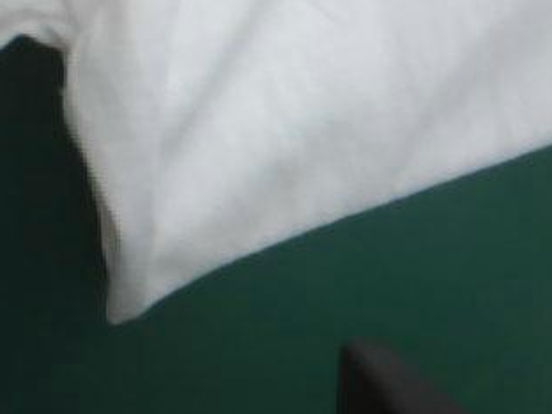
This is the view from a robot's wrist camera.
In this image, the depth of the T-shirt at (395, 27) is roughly 159 millimeters.
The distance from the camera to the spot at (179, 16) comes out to 141 millimeters.
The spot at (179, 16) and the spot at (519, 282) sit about 93 millimeters from each other.
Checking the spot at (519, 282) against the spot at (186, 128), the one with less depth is the spot at (186, 128).
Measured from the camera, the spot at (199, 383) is 179 millimeters away.
